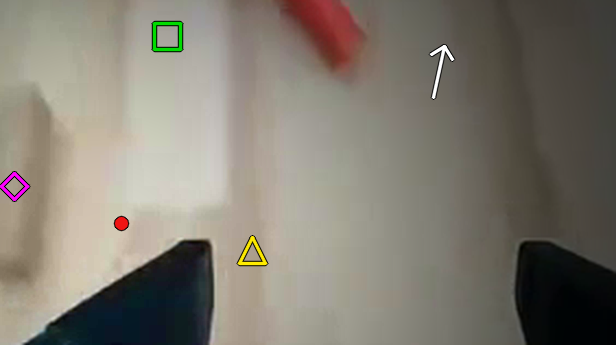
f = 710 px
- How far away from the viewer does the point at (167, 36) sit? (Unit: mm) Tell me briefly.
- I'd say 330 millimeters.
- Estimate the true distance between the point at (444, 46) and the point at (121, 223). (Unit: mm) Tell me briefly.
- Around 168 millimeters.
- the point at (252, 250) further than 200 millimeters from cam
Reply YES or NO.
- YES.
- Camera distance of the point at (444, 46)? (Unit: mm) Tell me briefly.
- Looks like 335 millimeters.
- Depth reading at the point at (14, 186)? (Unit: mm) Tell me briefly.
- It's 292 millimeters away.
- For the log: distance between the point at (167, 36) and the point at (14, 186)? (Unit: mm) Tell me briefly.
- They're about 97 millimeters apart.
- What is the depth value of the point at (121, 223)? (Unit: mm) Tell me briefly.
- The point at (121, 223) sits about 295 millimeters away.
